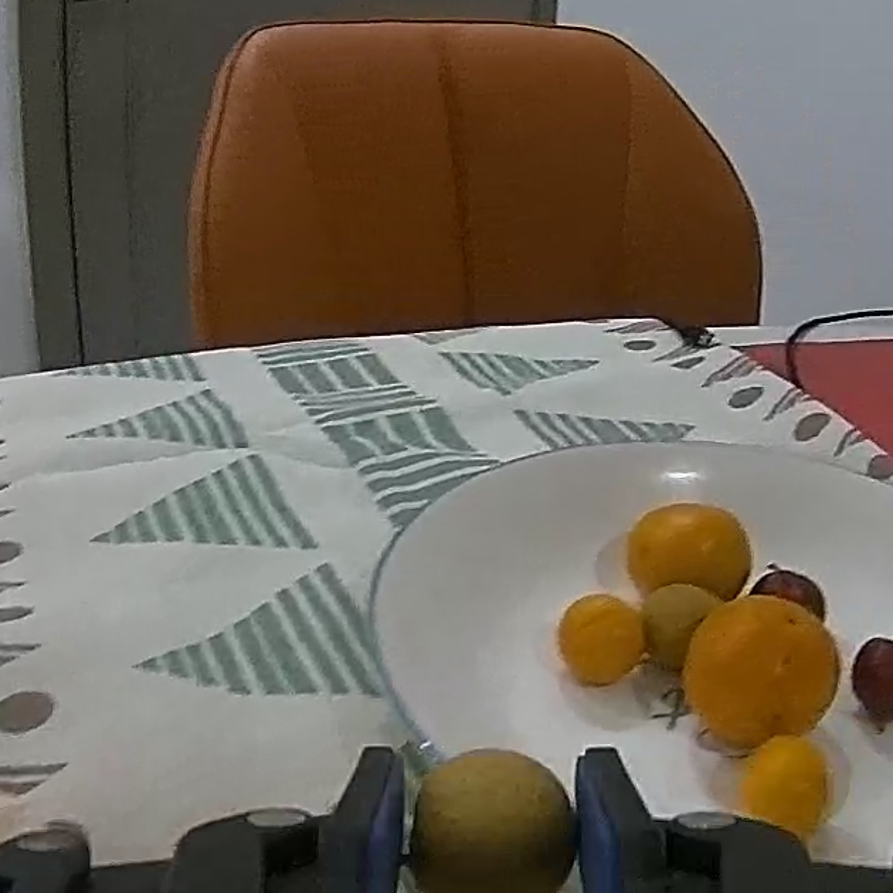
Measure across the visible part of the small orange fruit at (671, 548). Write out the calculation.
Physical span ≈ 3.8 cm
Opposite edges: (626, 546), (749, 553)
Span in pixels = sqrt((749 - 626)^2 + (553 - 546)^2) = 123 px
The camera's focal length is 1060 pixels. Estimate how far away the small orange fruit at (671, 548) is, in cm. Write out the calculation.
Distance = focal length * physical span / span in pixels = 1060 * 3.8 / 123 = 32.7 cm
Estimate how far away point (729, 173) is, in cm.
83.6
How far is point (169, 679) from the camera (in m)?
0.289
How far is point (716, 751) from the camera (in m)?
0.278
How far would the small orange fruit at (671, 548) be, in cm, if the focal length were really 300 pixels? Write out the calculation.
Distance = focal length * physical span / span in pixels = 300 * 3.8 / 123 = 9.3 cm
